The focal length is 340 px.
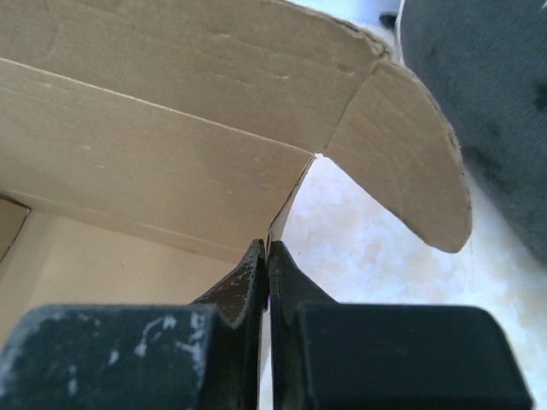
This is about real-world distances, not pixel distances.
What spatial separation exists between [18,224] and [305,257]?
28.8cm

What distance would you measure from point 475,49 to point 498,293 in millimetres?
230

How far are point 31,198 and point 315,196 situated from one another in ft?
0.908

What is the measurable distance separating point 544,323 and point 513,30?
0.267 m

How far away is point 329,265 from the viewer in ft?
1.137

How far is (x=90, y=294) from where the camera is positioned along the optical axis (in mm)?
329

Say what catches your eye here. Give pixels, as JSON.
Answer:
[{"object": "box", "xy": [172, 110]}]

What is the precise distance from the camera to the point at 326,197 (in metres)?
0.371

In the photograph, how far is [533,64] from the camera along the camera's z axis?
21.2 cm

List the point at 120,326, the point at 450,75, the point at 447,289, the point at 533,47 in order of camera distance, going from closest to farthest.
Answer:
1. the point at 120,326
2. the point at 533,47
3. the point at 450,75
4. the point at 447,289

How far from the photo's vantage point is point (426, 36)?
0.286 metres

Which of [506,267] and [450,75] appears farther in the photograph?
[506,267]

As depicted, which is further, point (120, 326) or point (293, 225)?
point (293, 225)

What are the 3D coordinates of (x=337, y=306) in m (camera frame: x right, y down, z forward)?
(0.007, 0.010, 0.034)

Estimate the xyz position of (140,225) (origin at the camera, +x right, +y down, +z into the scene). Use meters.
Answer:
(-0.121, 0.017, 0.305)

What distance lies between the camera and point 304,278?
10.1 centimetres

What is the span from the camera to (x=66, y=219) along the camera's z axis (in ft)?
1.122

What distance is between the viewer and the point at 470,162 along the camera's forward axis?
302 millimetres
